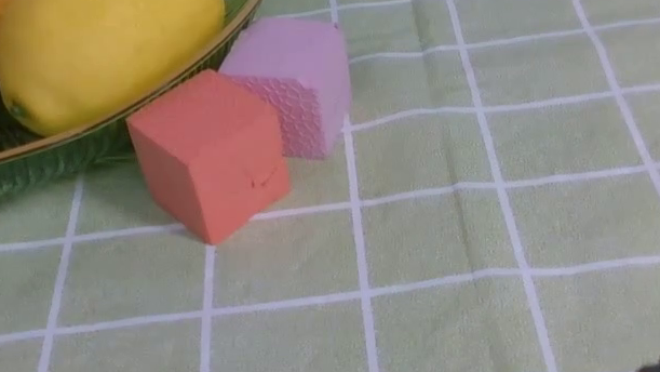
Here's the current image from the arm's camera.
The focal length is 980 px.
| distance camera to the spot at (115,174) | 34.4 centimetres |
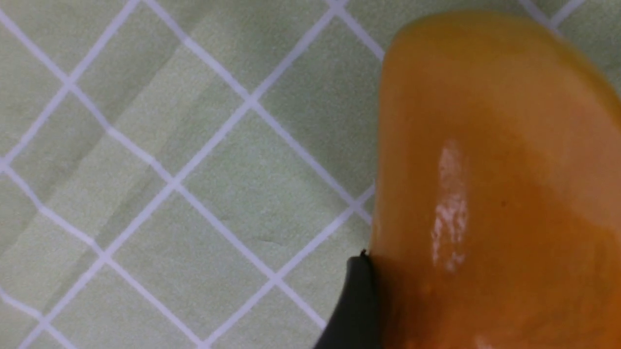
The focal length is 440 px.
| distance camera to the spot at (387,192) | 10.5 centimetres |
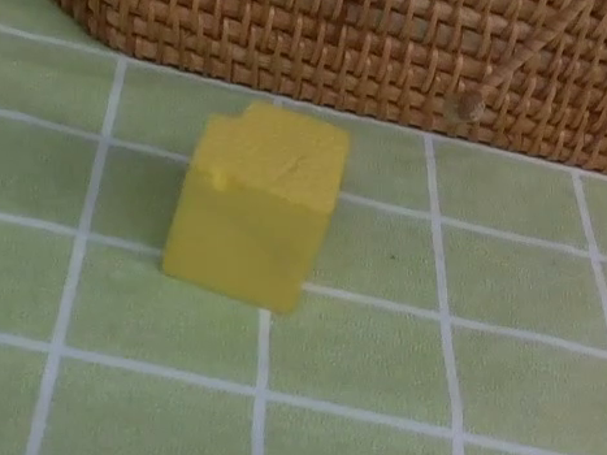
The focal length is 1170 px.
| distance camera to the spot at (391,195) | 35.0 centimetres |
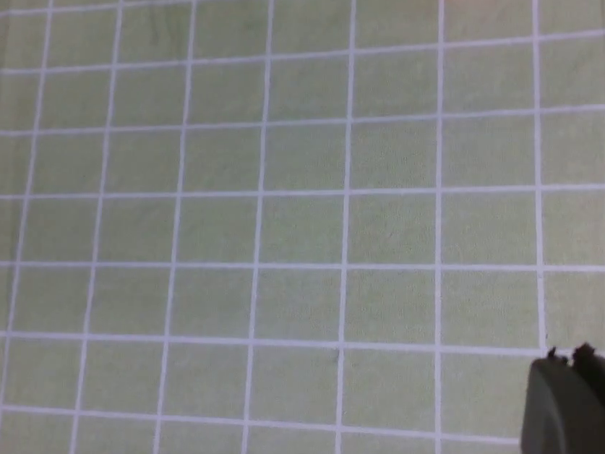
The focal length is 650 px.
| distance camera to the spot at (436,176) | 33.7 centimetres |
